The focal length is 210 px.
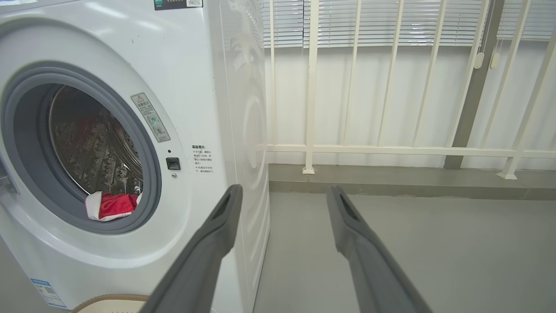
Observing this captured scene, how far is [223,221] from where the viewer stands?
83mm

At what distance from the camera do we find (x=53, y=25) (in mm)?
300

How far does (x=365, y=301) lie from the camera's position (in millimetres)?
65

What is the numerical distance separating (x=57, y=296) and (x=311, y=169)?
3.987 feet

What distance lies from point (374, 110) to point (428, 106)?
1.042 ft

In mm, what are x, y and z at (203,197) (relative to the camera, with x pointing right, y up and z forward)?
(-131, -42, 376)

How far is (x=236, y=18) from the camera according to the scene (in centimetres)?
36.2

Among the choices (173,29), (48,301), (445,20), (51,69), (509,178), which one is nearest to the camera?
(173,29)

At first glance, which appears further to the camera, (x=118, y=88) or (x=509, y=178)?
(x=509, y=178)

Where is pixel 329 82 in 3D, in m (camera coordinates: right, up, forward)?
(0.309, 0.546, 1.273)

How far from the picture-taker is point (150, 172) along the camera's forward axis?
0.388 meters

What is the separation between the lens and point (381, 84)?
123.6 cm

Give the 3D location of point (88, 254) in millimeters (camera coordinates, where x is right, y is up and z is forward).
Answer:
(-446, -190, 488)

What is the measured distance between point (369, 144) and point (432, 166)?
0.476 meters

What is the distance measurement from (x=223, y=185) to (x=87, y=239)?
1.271ft

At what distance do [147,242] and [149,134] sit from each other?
247 millimetres

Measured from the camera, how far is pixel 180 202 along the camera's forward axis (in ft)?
1.338

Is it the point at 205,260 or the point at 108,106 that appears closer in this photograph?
the point at 205,260

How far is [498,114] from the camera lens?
3.588 ft

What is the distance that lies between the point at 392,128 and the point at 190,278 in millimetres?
1481

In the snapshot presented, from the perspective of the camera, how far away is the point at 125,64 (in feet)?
1.032

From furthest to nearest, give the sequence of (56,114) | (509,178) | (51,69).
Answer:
(509,178) → (56,114) → (51,69)

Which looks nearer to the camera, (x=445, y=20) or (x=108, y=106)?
(x=108, y=106)
